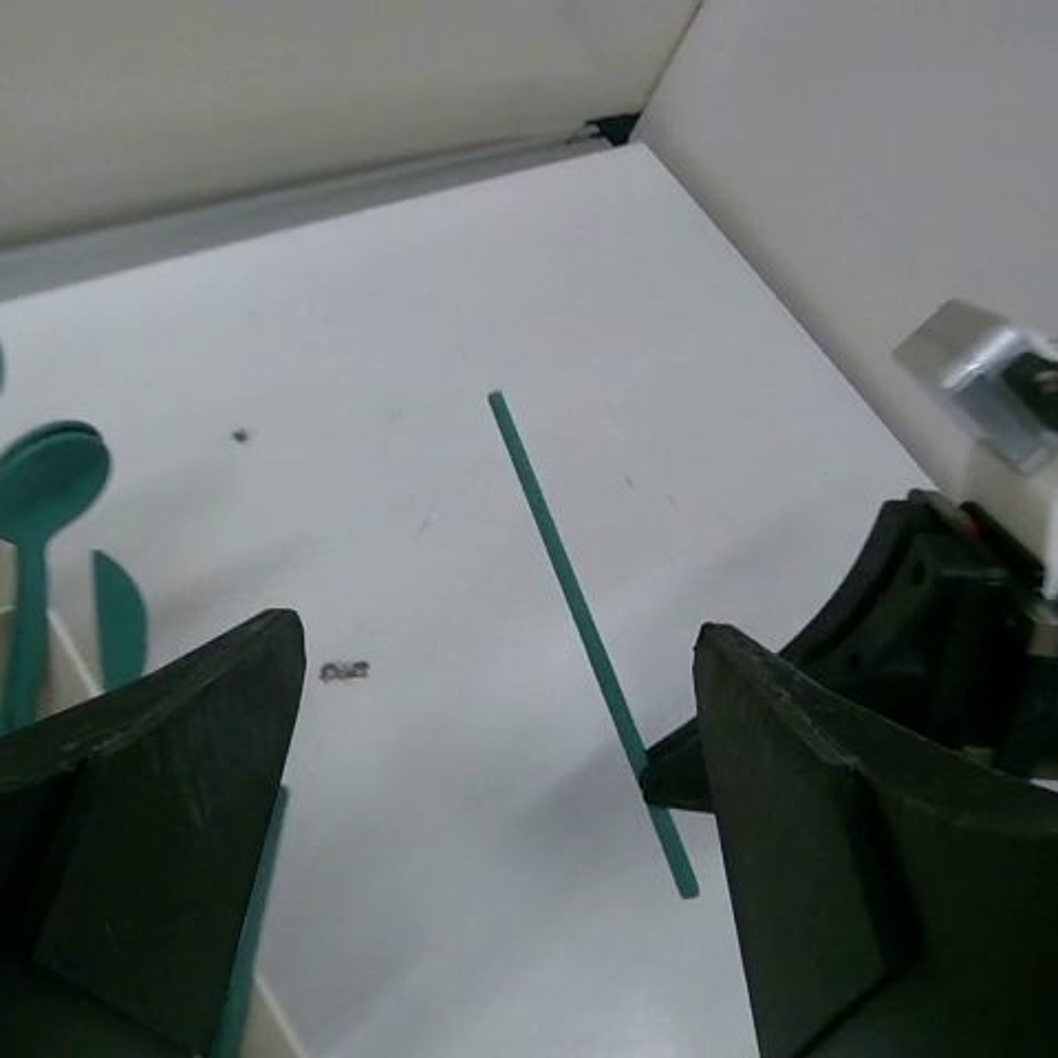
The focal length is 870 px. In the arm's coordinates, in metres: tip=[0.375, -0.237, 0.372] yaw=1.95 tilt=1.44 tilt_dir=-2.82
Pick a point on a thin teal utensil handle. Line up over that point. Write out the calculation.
Thin teal utensil handle: pixel (596, 649)
Spot straight below the gripper: (256, 910)
Error right in the image ≈ 0.191 m
Error up in the image ≈ 0.171 m
Image right, in the arm's axes = (cos(yaw), sin(yaw)) = (cos(1.95), sin(1.95)) = (-0.370, 0.929)
Image up, in the arm's axes = (-sin(yaw), cos(yaw)) = (-0.929, -0.370)
Move = error right × image right + error up × image up = 0.191 × (-0.370, 0.929) + 0.171 × (-0.929, -0.370) = (-0.230, 0.114) m
New position = tip + move = (0.375, -0.237) + (-0.230, 0.114) = (0.145, -0.123) m
Length of the move = √((-0.230)² + 0.114²) = 0.257 m
Lined up before moving (within 0.02 m)? 0.257 ≥ 0.02, so no
